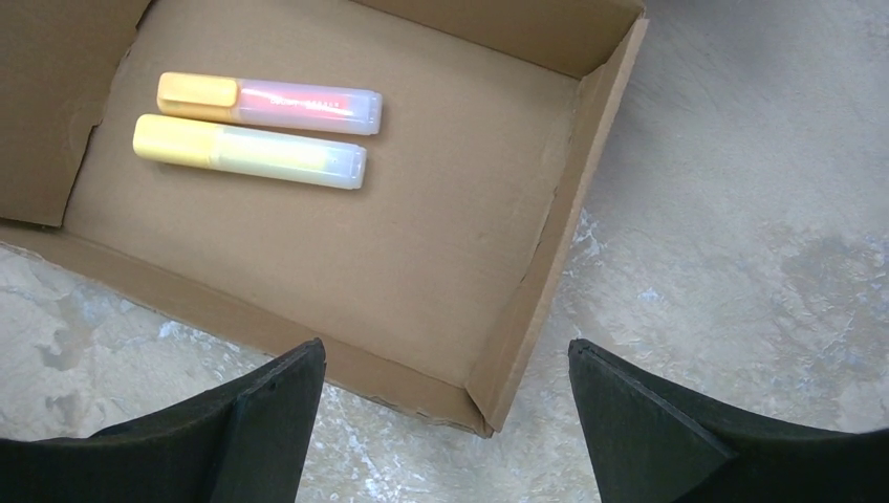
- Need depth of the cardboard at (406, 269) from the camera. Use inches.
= 9.4
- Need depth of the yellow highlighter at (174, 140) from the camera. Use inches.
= 9.0
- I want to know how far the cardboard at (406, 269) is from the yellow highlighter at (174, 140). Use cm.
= 13.4
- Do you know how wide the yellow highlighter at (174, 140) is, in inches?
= 0.9
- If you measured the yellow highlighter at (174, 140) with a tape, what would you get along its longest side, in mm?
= 117
